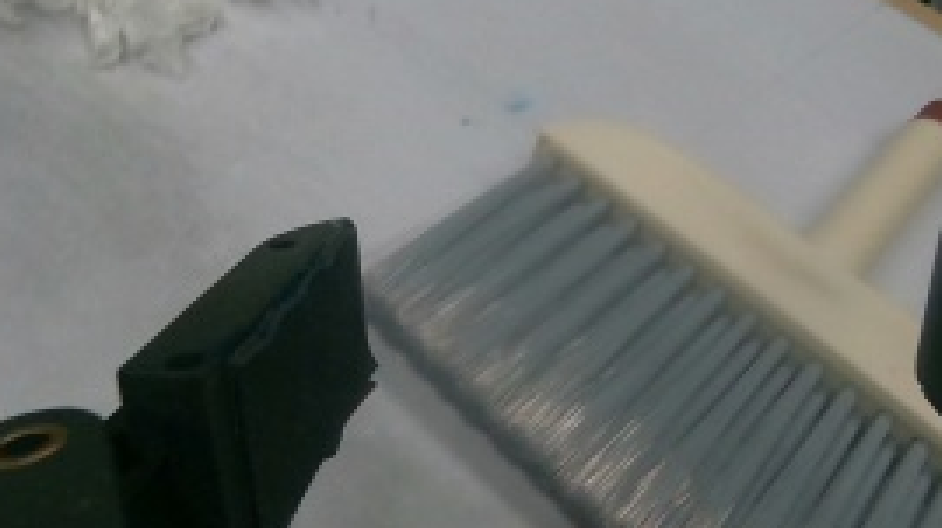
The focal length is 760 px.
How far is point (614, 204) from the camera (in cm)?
20.1
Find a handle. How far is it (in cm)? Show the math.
Location: (898, 180)
Opposite edges: (872, 161), (919, 203)
Size in the image = sqrt((919 - 872)**2 + (203 - 161)**2) = 63 px
True size ~ 2.1 cm
Distance from the camera = focal length * true size / size in the image = 760 * 2.1 / 63 = 25.3 cm
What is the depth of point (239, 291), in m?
0.078
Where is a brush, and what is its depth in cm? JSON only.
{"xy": [660, 337], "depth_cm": 17.7}
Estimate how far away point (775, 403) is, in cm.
17.2
